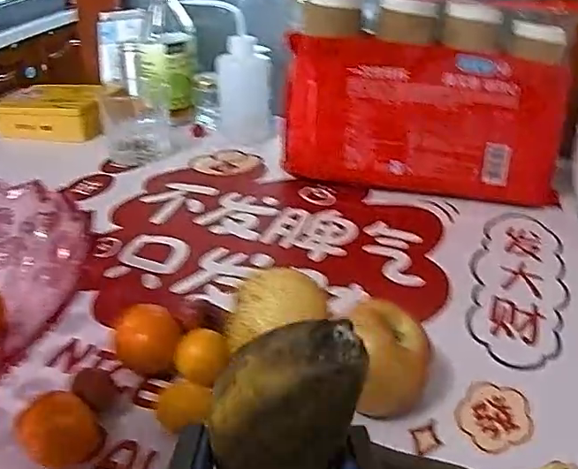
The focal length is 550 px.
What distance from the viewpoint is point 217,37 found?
0.725 metres

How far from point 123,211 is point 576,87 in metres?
0.525

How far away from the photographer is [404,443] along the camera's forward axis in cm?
29.6

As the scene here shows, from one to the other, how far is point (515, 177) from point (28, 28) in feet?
5.386

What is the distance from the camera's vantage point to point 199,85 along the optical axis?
26.93 inches

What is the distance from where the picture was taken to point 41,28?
162.4 cm

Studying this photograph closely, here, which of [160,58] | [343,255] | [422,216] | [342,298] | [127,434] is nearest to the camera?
[127,434]

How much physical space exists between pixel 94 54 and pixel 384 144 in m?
0.536

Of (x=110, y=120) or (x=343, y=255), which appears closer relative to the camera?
(x=343, y=255)

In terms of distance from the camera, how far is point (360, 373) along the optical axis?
0.364 feet

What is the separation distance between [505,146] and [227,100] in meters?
0.330

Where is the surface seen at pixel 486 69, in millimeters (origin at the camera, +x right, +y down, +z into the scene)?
(187, -161, 476)

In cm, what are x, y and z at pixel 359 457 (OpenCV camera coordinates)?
(1.4, 4.3, 9.7)

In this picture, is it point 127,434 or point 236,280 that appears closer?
point 127,434

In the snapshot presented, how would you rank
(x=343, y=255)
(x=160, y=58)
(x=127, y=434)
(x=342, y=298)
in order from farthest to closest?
(x=160, y=58), (x=343, y=255), (x=342, y=298), (x=127, y=434)

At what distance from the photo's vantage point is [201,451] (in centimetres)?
10.7

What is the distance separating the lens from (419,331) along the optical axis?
308mm

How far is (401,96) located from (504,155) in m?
0.120

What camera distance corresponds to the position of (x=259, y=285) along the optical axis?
31.8 cm

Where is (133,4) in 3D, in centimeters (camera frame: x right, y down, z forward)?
(-24.0, -36.9, 77.9)

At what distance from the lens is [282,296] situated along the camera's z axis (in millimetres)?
310

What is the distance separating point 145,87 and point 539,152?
50.3cm

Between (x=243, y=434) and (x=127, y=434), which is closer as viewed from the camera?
(x=243, y=434)
